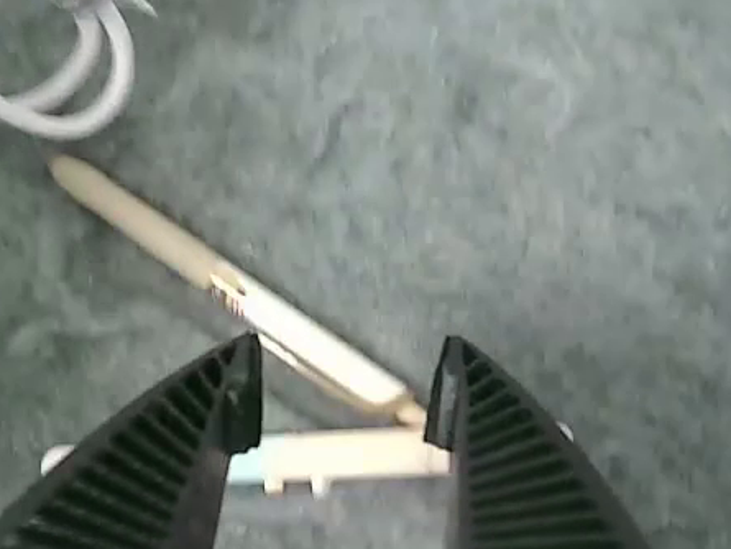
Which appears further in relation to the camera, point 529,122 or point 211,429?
point 529,122

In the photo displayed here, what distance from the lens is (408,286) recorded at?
22.1cm

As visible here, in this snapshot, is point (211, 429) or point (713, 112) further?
point (713, 112)

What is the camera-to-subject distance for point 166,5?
0.24 metres

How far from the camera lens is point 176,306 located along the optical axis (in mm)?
221

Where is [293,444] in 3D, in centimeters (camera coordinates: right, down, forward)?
(-2.0, 4.6, 20.3)

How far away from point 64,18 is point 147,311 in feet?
0.35

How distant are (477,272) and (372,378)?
45 millimetres

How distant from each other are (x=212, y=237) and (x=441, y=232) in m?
0.07

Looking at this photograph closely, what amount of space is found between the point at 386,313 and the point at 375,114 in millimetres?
63

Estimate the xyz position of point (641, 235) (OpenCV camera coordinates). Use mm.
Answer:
(81, -12, 222)

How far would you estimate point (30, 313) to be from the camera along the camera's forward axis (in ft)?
0.73

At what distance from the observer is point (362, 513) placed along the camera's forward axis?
0.21 meters

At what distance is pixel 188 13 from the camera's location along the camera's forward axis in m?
0.24

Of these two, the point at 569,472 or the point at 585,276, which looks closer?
the point at 569,472

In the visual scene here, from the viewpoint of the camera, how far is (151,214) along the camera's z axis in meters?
0.22

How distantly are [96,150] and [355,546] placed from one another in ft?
0.47

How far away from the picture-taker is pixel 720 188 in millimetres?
225

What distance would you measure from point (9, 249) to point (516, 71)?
169 millimetres

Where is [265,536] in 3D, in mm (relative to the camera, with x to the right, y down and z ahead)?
(-28, 72, 208)

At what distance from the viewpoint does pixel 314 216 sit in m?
0.23
